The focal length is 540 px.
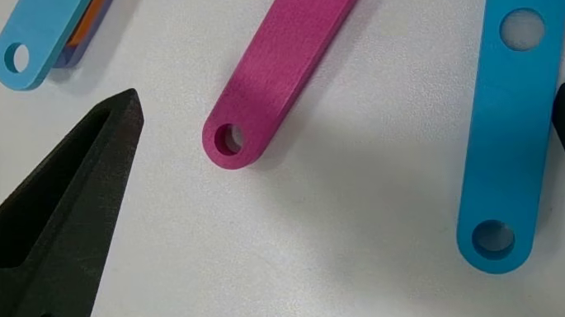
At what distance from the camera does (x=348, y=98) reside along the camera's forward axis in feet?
0.47

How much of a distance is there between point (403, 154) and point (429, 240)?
0.077ft

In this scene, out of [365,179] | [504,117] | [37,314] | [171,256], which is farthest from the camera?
[171,256]

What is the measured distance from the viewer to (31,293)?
0.258 feet

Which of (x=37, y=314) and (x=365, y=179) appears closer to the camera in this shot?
(x=37, y=314)

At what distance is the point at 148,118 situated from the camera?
167 millimetres

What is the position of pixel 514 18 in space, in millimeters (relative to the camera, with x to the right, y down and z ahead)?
(55, -33, 124)

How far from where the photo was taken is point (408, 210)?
0.14 metres

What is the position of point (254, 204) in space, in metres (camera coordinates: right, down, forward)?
(-0.008, 0.013, 0.156)

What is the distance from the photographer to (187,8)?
15.8 cm

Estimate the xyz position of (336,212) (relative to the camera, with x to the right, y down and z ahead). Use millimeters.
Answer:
(15, 14, 147)

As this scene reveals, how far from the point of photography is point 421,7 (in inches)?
5.26

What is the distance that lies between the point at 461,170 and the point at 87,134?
8.9 centimetres

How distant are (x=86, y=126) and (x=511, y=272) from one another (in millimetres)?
106

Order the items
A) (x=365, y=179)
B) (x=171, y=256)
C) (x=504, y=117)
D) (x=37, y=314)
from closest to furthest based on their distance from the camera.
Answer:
(x=37, y=314), (x=504, y=117), (x=365, y=179), (x=171, y=256)

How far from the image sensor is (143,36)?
0.539ft

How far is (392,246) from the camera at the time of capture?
0.469ft

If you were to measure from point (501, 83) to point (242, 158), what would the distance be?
7.0 cm

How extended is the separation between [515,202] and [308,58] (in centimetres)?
6.2

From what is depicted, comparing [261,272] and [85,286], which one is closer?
[85,286]

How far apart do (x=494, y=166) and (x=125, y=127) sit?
0.09 m

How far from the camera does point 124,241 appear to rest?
0.17 m

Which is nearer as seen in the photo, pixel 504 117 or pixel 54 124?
pixel 504 117
